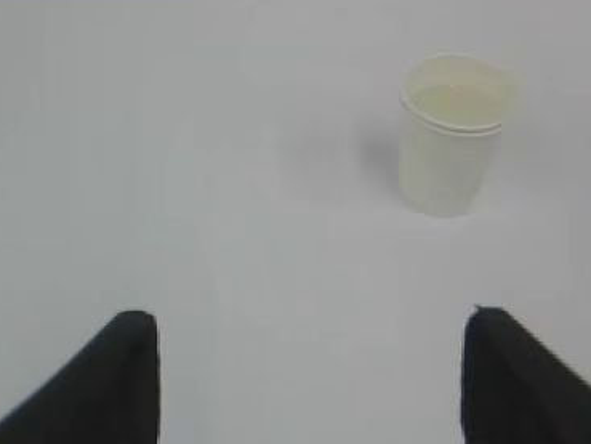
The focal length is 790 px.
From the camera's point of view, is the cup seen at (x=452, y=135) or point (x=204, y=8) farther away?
Point (x=204, y=8) is more distant.
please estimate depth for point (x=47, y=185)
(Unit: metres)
The camera is 0.509 m from point (x=47, y=185).
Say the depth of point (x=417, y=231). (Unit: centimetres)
It's roughly 49.5 cm from the lens.
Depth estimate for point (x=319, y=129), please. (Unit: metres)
Somewhere near 0.557 m.
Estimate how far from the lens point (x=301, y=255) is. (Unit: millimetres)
Estimated at 478 mm.
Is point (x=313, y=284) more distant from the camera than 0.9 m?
nope
